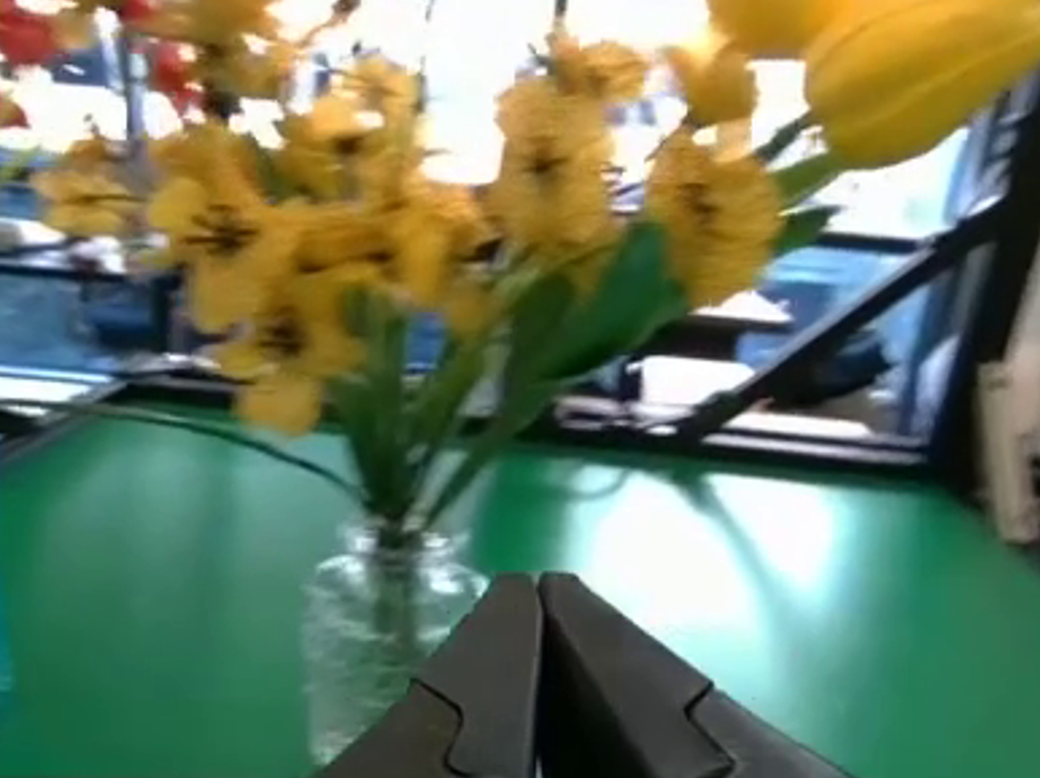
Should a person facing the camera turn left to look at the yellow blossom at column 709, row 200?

yes

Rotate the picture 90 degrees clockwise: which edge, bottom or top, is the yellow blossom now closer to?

bottom

